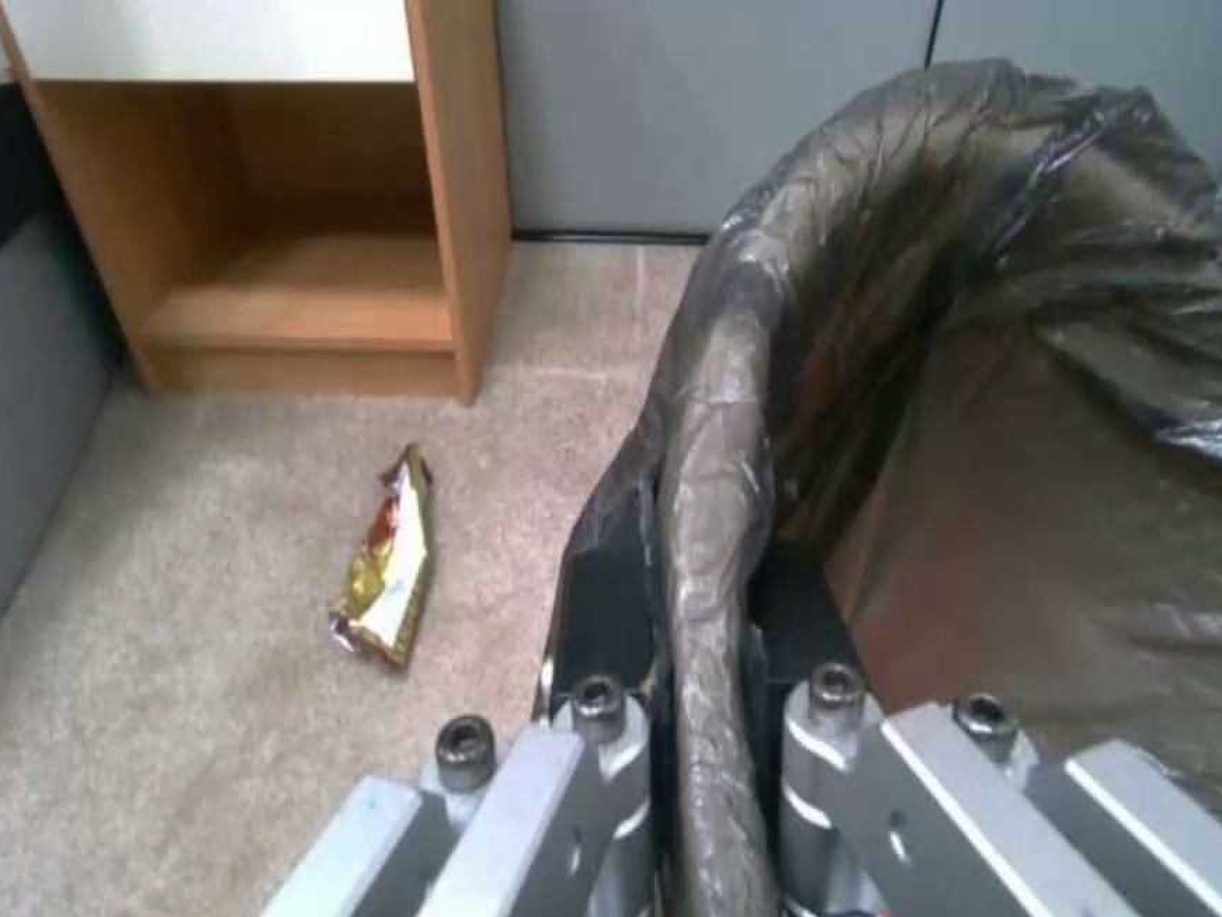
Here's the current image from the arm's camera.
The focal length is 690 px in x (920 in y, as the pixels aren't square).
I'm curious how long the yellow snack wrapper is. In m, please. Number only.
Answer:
0.188
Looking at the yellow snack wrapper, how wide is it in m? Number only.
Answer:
0.070
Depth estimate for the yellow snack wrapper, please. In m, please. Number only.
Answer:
0.646
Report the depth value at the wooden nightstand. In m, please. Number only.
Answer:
0.982
